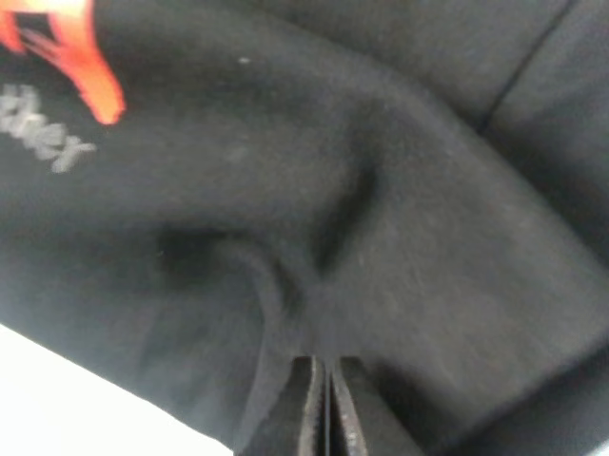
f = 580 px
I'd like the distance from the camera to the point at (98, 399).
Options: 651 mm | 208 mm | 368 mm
208 mm

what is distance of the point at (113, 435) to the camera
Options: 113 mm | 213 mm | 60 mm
213 mm

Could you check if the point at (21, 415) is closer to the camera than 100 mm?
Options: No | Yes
No

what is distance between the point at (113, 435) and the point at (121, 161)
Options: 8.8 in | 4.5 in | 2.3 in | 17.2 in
4.5 in

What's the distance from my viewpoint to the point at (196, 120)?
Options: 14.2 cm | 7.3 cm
14.2 cm

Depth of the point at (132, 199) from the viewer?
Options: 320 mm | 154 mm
154 mm

